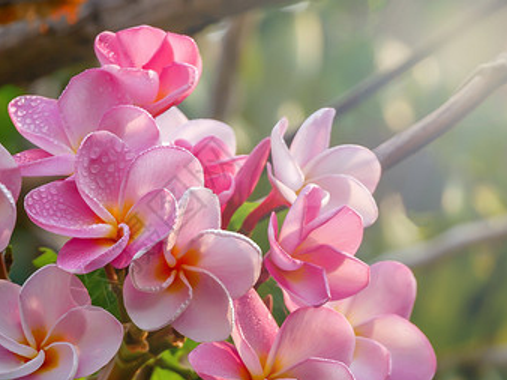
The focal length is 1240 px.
Give me the width of the pink plumeria flower at (113, 202), please. A rough figure will do.

The estimated width of the pink plumeria flower at (113, 202) is 58 mm.

Which object, the pink plumeria flower at (113, 202) or the wooden branch at (465, 99), has more distance to the camera?

Of the pink plumeria flower at (113, 202) and the wooden branch at (465, 99), the one sitting further away is the wooden branch.

What's the range from the camera to the pink petal at (102, 173)? A rough figure will do.

The pink petal at (102, 173) is at a depth of 451 mm.

